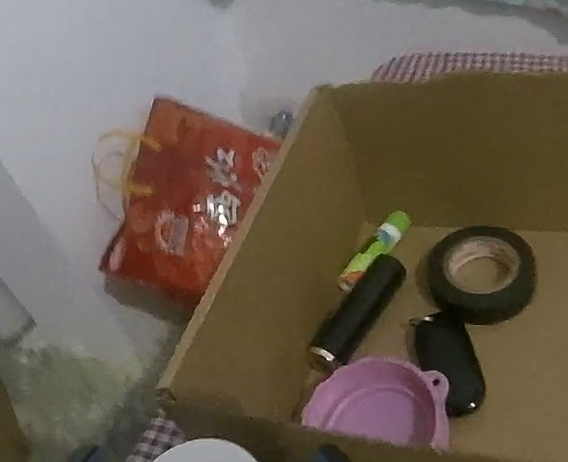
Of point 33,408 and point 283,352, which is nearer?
point 283,352

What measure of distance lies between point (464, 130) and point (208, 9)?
867 millimetres

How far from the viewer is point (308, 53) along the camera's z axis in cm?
110.4

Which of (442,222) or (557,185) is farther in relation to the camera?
(442,222)

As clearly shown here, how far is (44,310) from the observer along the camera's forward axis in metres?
1.00

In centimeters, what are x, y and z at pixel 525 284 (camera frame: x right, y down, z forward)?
(12.8, 2.5, 30.2)

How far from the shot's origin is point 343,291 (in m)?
0.34

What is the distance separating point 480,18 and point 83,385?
0.91 m

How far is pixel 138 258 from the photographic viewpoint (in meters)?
0.73

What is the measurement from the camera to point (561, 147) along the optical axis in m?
0.30

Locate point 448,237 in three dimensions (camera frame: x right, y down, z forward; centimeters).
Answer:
(9.5, 0.2, 34.1)

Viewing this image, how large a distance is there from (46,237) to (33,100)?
196 mm

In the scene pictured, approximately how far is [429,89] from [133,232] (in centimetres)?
49.7

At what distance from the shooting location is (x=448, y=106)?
31.5 cm

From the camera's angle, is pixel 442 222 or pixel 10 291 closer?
pixel 442 222

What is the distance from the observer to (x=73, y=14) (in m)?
0.80

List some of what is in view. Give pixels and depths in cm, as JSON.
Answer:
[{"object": "box", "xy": [522, 109], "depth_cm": 30.0}, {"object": "black tube", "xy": [356, 312], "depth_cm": 31.4}, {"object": "purple lid", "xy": [376, 405], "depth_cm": 27.3}, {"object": "black tape roll", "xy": [481, 265], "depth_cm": 32.8}, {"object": "black key fob", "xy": [449, 361], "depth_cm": 28.1}, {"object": "green tube", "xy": [376, 239], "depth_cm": 36.2}]

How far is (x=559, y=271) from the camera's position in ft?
1.05
